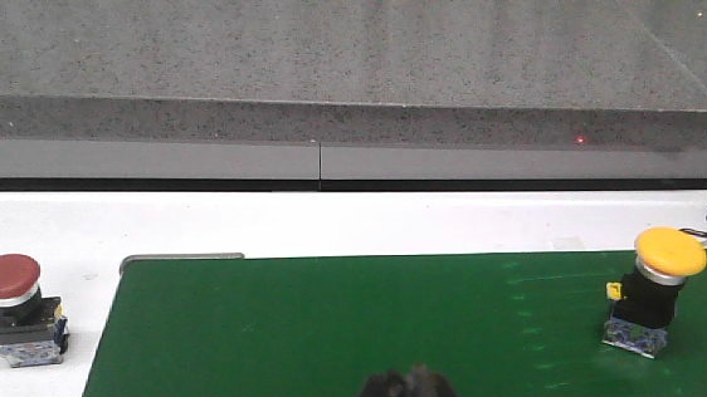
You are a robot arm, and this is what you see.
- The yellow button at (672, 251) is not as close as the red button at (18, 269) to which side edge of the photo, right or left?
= left
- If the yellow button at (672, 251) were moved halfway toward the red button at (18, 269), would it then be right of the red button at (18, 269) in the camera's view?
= yes
